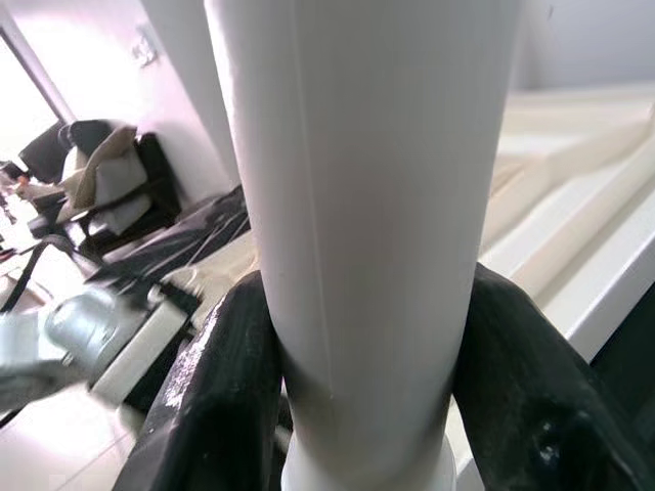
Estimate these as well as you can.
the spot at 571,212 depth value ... 357 mm
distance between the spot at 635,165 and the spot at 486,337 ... 419 mm
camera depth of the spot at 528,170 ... 417 mm
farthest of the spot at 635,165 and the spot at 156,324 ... the spot at 635,165
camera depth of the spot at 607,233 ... 313 mm
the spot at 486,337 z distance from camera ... 65 mm
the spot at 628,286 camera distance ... 266 mm
